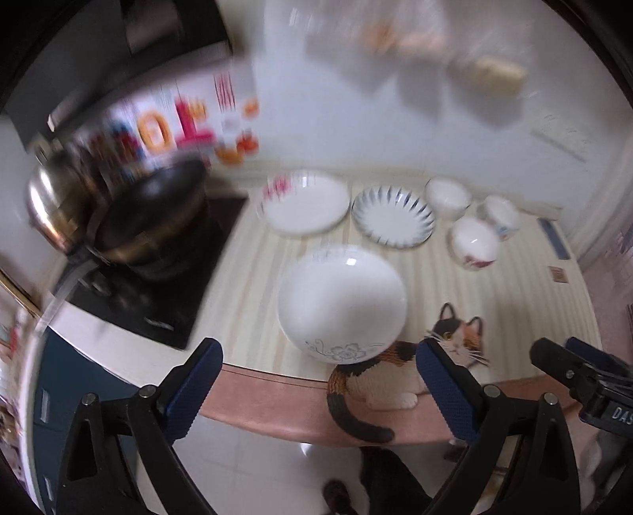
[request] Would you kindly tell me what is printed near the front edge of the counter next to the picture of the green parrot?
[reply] There is no green parrot picture; the animal shown at the front edge of the counter is a calico cat.
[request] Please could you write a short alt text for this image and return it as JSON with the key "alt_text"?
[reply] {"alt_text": "Gripper jaws in front of a kitchen counter with white dishes, a cat picture and a black cooktop"}
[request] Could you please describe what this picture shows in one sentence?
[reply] A wide-angle view of a kitchen counter shows white plates, bowls and cups on a striped mat beside a black cooktop with a dark pan and a shiny metal kettle, with gripper jaws in the foreground.
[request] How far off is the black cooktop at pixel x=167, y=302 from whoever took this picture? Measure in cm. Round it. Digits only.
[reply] 42
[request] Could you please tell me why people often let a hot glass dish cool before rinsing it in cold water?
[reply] A sudden change in temperature can make the glass crack or shatter.
